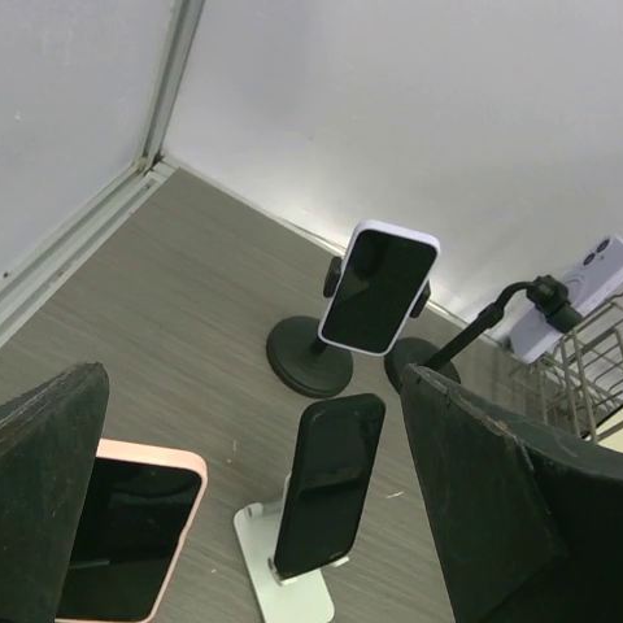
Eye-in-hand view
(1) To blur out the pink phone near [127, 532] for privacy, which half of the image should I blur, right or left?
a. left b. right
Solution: a. left
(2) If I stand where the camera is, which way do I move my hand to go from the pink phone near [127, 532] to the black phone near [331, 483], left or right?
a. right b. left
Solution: a. right
